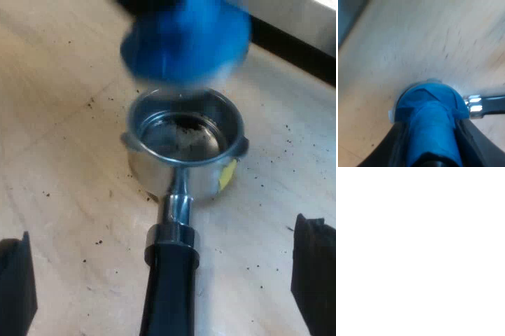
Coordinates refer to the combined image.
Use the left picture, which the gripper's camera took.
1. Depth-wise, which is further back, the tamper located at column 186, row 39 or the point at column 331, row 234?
The tamper located at column 186, row 39.
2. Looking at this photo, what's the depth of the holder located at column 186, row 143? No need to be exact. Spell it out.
Twenty-five centimetres.
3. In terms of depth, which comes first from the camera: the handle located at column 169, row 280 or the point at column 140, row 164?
The handle located at column 169, row 280.
